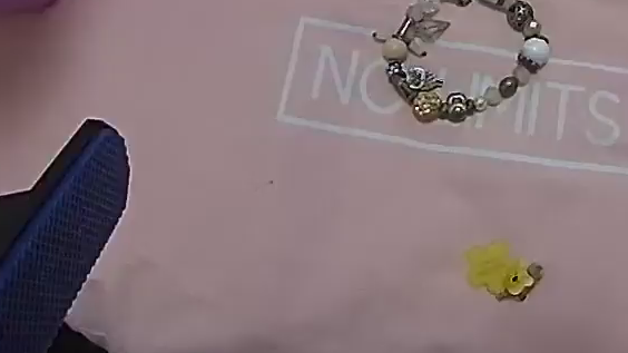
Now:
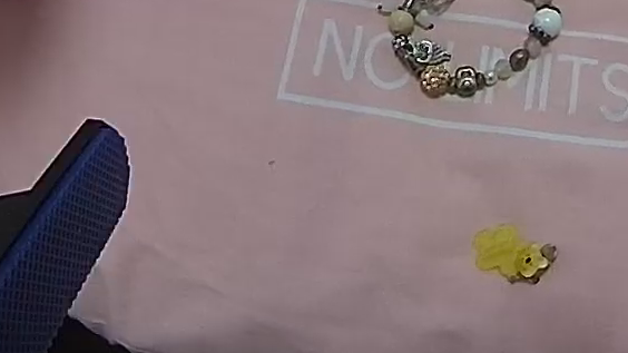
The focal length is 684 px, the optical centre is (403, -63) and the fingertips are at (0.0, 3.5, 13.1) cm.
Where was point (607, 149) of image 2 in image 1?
[593, 173]
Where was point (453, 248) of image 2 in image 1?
[445, 265]
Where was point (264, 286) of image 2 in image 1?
[261, 301]
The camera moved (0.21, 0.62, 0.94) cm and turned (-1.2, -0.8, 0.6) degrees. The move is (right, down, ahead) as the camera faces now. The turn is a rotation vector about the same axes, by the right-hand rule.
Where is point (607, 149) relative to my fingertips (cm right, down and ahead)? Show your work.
Same point in image 1: (593, 173)
Lens distortion: too large to triangulate
Depth ~ 24.1 cm
Right of the camera ~ 7.7 cm
Down from the camera ~ 8.0 cm
Offset = (right, down, depth) - fingertips = (7.7, 8.0, 24.1) - (0.0, 3.5, 13.1) = (7.7, 4.5, 11.0) cm
Between the fingers? no
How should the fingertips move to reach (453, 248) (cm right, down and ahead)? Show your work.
Same point in image 1: (445, 265)
Lens distortion: too large to triangulate
Depth ~ 23.2 cm
Right of the camera ~ 1.8 cm
Down from the camera ~ 11.4 cm
Offset = (right, down, depth) - fingertips = (1.8, 11.4, 23.2) - (0.0, 3.5, 13.1) = (1.8, 7.9, 10.1) cm
Between the fingers? no
